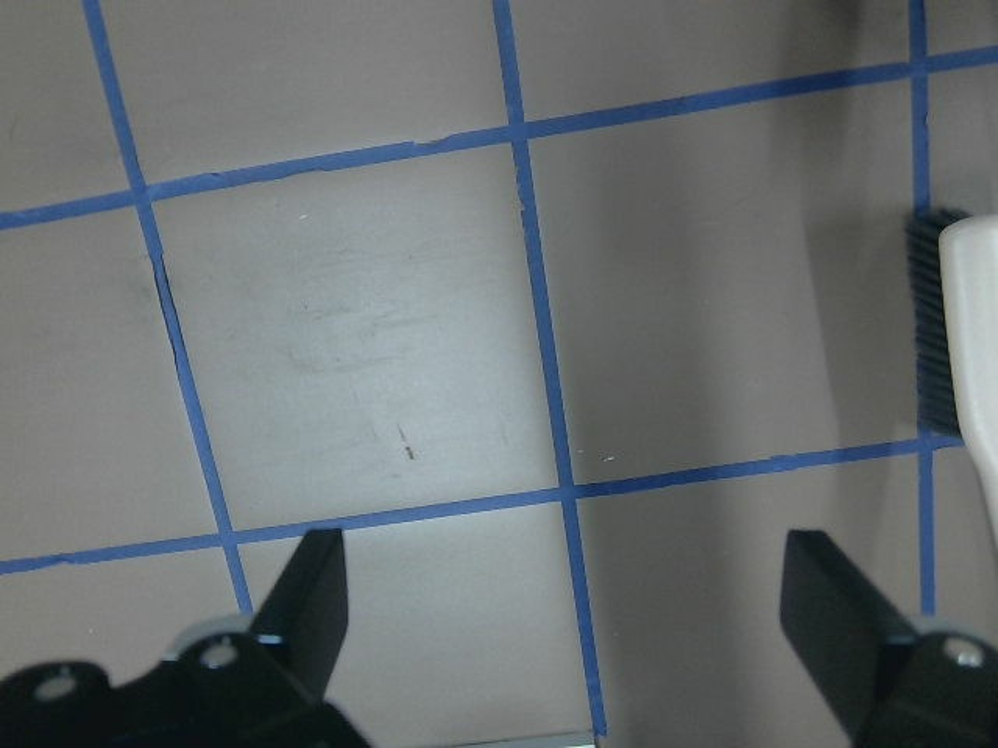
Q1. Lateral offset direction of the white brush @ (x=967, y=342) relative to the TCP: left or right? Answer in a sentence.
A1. With respect to the fingers, the white brush @ (x=967, y=342) is located on the right.

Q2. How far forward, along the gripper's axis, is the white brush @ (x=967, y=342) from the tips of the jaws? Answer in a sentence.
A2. Ignoring sideways offset, the white brush @ (x=967, y=342) is ahead of the fingertips along the gripper's pointing direction by 270 millimeters.

